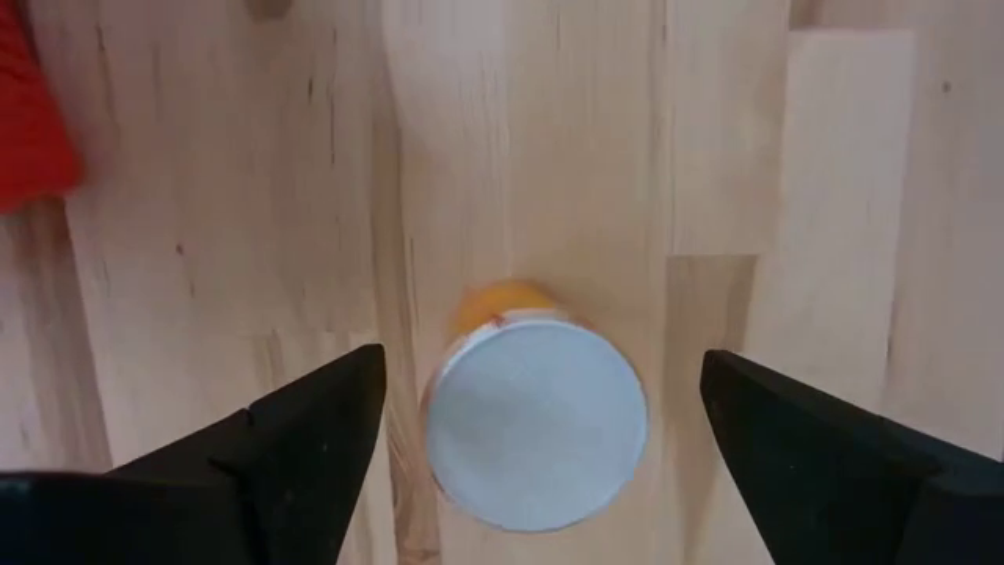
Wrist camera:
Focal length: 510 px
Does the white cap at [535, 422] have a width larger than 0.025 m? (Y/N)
Y
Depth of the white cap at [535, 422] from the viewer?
The white cap at [535, 422] has a depth from the camera of 0.102 m.
